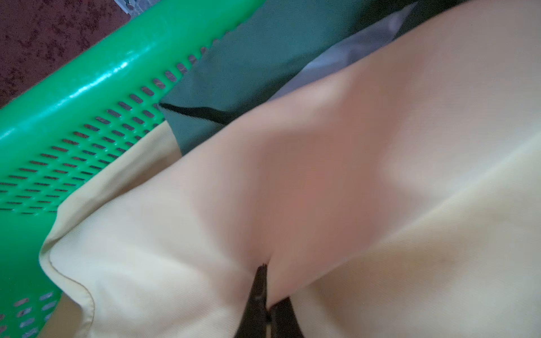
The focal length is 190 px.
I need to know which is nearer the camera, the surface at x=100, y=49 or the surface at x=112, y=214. The surface at x=100, y=49 is the nearer one.
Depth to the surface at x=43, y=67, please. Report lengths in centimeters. Somewhere near 19.4cm.
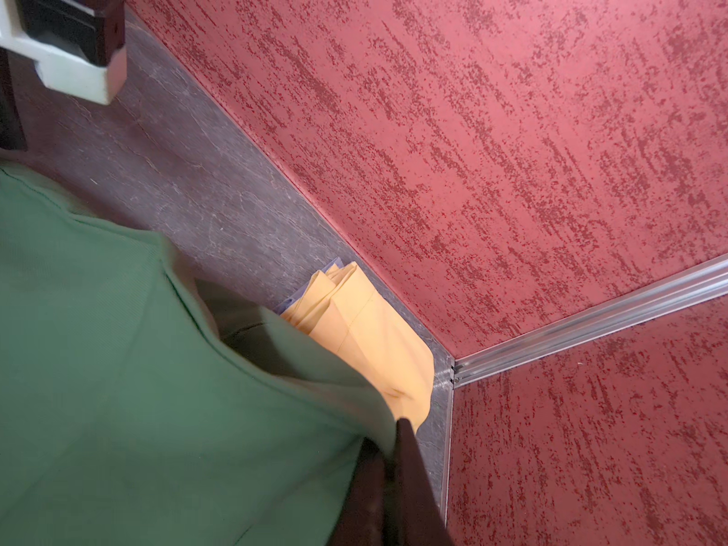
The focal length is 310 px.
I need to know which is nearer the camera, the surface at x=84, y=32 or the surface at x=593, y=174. The surface at x=84, y=32 is the nearer one.
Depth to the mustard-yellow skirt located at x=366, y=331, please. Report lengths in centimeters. Somewhere near 36.3cm.
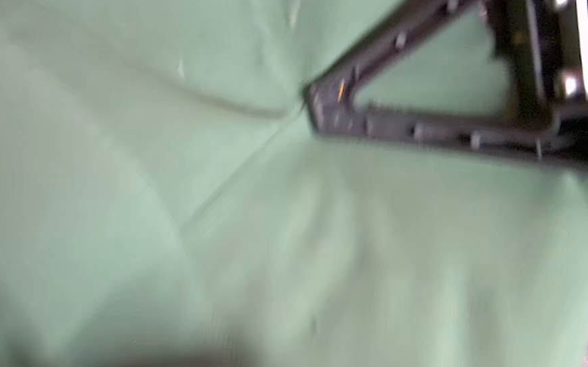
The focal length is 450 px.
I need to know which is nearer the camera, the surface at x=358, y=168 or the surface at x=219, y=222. The surface at x=219, y=222 is the nearer one.
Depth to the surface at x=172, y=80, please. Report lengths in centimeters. Somewhere near 10.8cm.
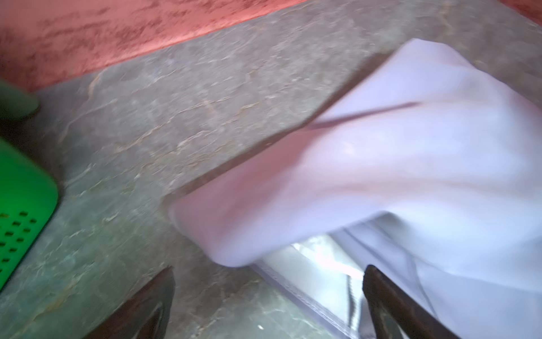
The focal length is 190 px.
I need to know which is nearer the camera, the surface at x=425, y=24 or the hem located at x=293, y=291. The hem located at x=293, y=291 is the nearer one.
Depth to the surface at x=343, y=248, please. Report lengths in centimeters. Somewhere near 16.6cm.
